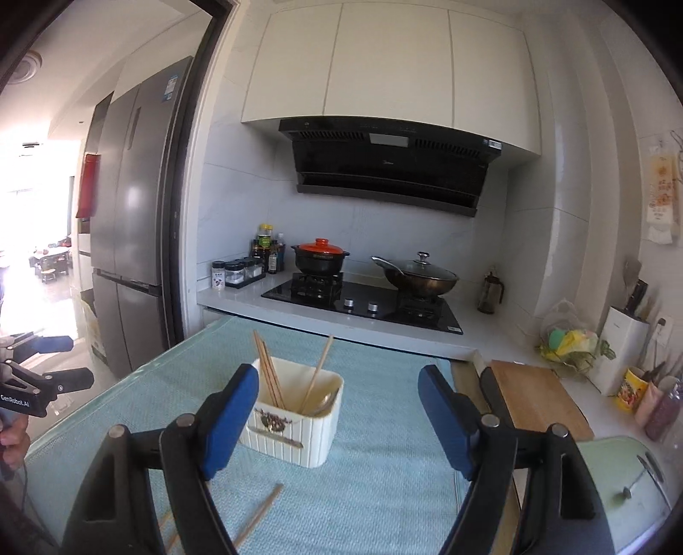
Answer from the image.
A string stretched from the cream utensil holder at (295, 431) to the point at (275, 376) would measure 4.9 inches.
The distance from the camera to the cream utensil holder at (295, 431) is 13.3 inches.
Comparing how far the point at (472, 95) and the point at (275, 376) are from the camera, the nearer is the point at (275, 376).
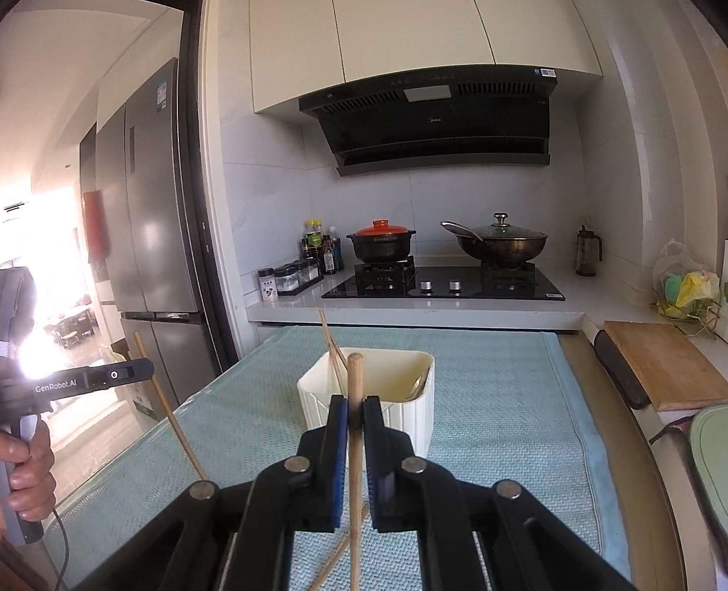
A string stretched from the fridge at (153, 216) to the point at (434, 131) would measure 43.9 inches.
The distance from the camera to the stove at (438, 286) is 37.3 inches.
Comparing how far the fridge at (153, 216) and the point at (318, 130) are from the camera, the nearer is the fridge at (153, 216).
